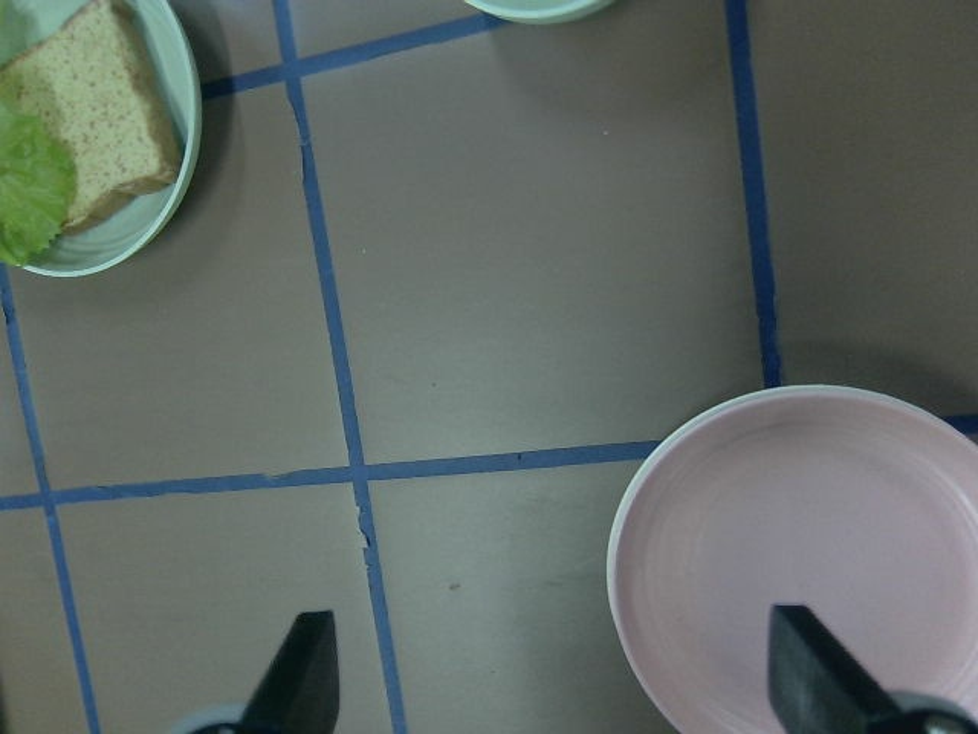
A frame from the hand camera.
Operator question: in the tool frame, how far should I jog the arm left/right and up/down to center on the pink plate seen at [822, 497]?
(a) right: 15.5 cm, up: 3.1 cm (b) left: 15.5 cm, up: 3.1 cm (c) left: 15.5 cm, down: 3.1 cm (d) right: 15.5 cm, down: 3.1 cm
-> d
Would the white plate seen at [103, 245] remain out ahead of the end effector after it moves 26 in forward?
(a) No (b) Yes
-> a
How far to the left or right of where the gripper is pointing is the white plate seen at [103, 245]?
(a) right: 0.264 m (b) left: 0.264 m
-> b
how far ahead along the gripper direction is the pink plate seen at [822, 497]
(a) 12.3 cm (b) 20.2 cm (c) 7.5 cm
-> b
